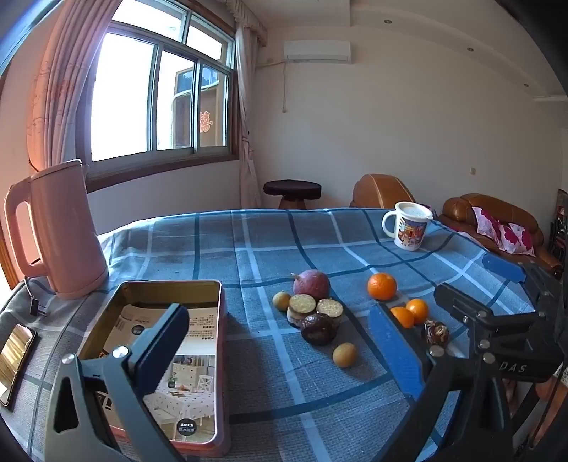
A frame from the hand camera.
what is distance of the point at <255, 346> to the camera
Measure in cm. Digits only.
22.5

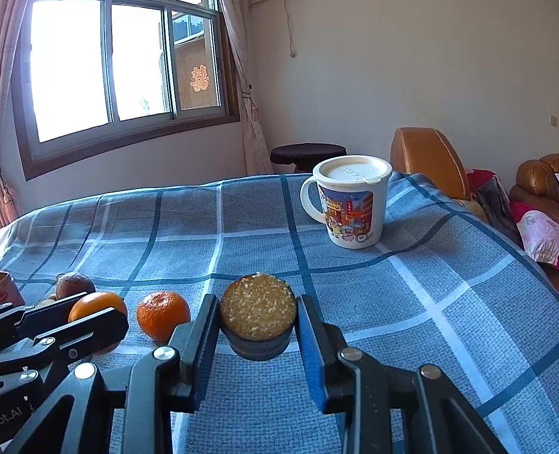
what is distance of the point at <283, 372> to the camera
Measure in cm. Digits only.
17.8

